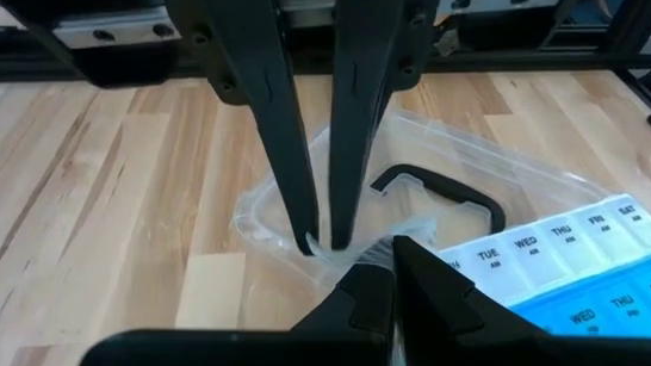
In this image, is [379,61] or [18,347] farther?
[18,347]

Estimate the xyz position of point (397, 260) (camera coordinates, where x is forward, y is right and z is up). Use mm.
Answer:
(86, 16, -17)

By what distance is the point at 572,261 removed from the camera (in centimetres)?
21.2

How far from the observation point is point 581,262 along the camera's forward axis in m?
0.21

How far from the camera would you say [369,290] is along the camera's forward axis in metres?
0.07

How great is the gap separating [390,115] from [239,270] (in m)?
0.21

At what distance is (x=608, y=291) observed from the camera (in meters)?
0.20

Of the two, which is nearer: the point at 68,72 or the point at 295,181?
the point at 295,181

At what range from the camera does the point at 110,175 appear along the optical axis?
32.7 cm

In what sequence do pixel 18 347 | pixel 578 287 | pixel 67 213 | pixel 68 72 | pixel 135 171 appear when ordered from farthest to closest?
pixel 68 72
pixel 135 171
pixel 67 213
pixel 18 347
pixel 578 287

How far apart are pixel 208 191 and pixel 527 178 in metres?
0.27

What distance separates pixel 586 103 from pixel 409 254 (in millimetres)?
414

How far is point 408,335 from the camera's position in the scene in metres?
0.08

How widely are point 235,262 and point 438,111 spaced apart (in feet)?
0.81

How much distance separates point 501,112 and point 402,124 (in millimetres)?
107

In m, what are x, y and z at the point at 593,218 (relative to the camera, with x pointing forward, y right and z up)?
(0.232, 0.168, -0.022)

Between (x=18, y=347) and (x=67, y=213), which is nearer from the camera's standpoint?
(x=18, y=347)

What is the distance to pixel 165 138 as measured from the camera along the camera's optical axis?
1.175ft

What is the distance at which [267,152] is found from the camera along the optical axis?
104 mm

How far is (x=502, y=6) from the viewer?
0.420ft

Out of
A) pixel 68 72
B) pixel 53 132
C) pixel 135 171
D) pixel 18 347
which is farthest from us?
pixel 68 72

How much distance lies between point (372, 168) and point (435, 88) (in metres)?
0.14

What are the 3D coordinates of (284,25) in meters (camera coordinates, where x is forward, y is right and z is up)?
(0.121, -0.013, 0.049)
